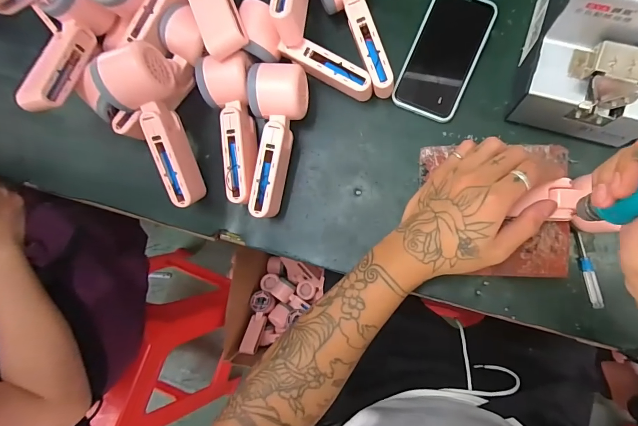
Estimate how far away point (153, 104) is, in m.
0.363
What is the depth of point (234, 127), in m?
0.374
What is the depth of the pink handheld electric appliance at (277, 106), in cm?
39.8
